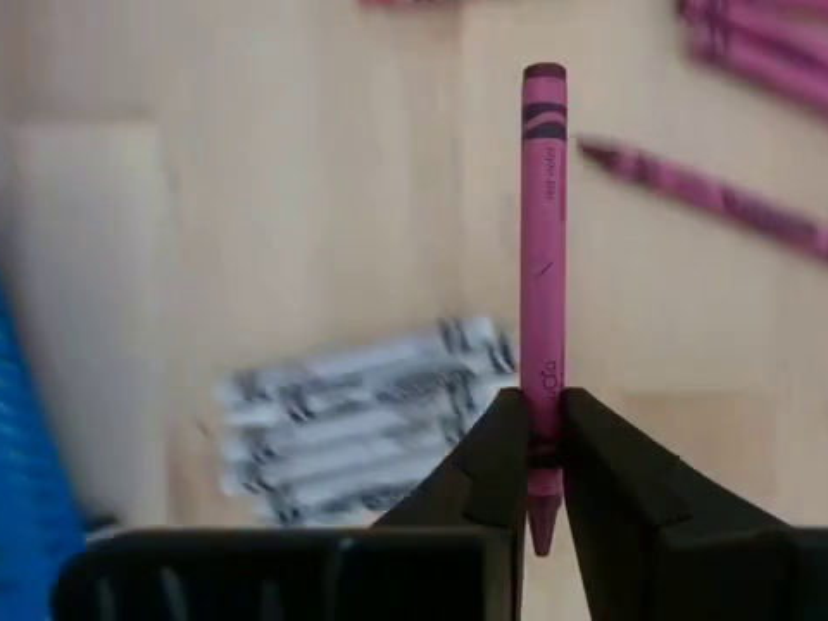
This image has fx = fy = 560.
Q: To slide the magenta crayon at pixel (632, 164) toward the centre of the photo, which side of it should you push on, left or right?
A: right
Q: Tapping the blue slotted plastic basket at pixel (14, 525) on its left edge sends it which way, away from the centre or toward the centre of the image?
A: toward the centre
